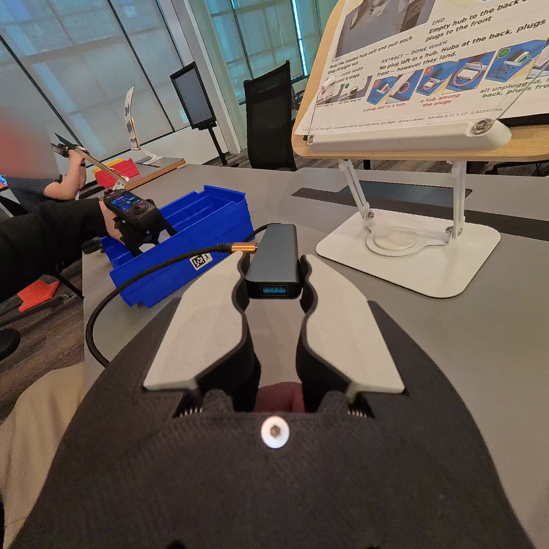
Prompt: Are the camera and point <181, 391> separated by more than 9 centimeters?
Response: no

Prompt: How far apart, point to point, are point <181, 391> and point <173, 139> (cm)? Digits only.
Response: 542.3

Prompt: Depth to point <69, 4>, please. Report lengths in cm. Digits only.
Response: 319.6

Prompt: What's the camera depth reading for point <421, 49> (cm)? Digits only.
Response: 23.7

